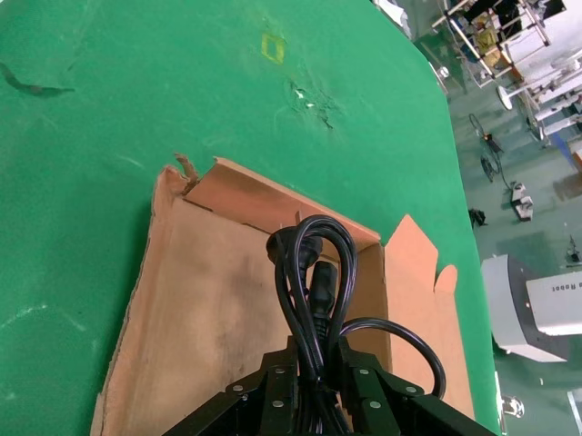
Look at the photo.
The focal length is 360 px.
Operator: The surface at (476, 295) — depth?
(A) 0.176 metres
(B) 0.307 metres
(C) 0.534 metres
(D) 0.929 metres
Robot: (C)
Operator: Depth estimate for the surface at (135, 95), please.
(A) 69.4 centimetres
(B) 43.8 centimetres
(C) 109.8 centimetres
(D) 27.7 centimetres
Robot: (D)
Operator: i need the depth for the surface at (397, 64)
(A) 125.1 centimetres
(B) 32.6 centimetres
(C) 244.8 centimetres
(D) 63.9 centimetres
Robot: (D)
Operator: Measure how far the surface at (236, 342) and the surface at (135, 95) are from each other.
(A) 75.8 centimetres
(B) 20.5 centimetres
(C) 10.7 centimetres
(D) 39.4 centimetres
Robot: (B)
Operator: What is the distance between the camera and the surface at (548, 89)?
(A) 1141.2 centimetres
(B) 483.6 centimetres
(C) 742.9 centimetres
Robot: (B)
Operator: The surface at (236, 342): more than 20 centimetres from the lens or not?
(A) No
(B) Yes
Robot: (B)
